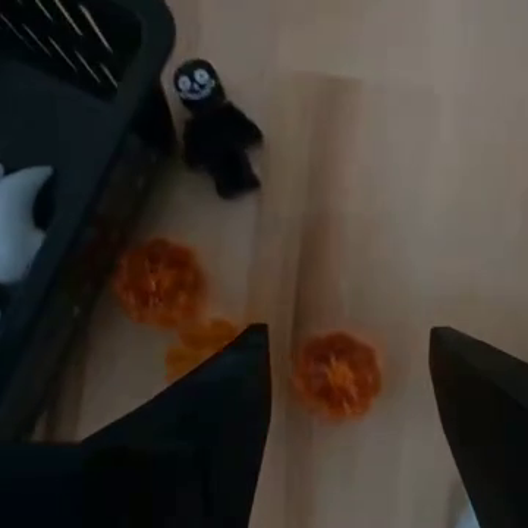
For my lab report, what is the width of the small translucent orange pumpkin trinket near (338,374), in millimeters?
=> About 23mm.
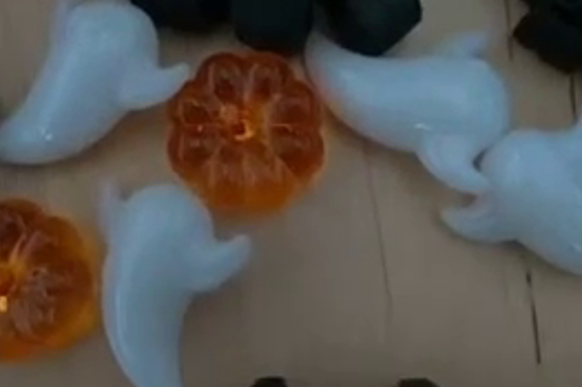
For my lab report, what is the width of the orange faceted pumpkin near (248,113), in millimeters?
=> About 22mm.
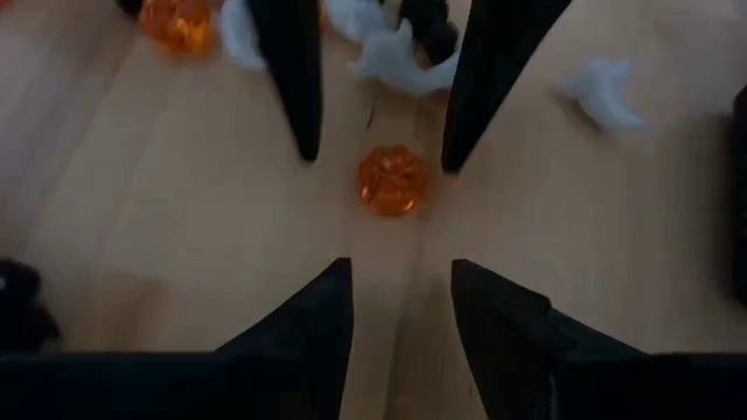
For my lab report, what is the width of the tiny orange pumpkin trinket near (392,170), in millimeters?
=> About 23mm.
